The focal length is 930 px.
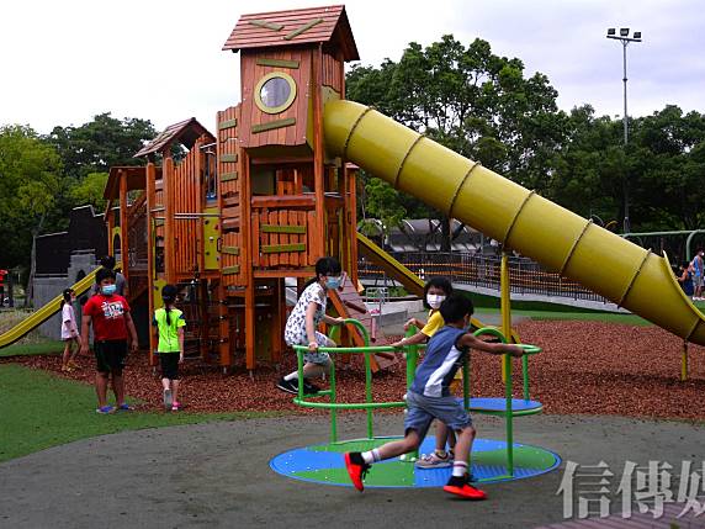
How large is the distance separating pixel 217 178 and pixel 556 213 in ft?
19.3

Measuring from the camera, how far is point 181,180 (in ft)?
56.1

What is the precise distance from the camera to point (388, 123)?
15128 mm

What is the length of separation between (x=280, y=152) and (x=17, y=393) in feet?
18.4

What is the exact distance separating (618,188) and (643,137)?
366cm

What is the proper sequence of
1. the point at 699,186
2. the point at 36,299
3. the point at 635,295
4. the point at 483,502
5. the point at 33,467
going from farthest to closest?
the point at 699,186, the point at 36,299, the point at 635,295, the point at 33,467, the point at 483,502

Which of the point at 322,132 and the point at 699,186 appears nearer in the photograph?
the point at 322,132

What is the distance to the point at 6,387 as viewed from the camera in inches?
574

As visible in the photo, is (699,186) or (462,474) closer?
(462,474)

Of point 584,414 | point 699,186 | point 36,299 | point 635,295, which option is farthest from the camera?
point 699,186

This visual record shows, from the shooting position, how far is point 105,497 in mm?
7056

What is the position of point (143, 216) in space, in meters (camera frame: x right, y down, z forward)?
(-4.33, -1.00, 19.15)

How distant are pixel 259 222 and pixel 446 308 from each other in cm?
846

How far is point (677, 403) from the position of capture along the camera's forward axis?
11796 mm

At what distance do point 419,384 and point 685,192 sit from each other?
149 feet

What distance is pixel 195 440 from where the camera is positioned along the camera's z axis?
9.59 metres

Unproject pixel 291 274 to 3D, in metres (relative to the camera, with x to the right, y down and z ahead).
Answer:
(-0.99, 0.16, 14.96)

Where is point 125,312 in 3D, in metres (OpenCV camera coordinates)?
(-2.85, 0.60, 11.60)

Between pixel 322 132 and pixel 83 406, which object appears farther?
pixel 322 132

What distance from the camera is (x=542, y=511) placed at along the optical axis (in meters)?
6.31

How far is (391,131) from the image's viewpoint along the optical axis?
49.1ft

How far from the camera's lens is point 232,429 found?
10274 millimetres

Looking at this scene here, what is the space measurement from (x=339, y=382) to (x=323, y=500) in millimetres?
7466
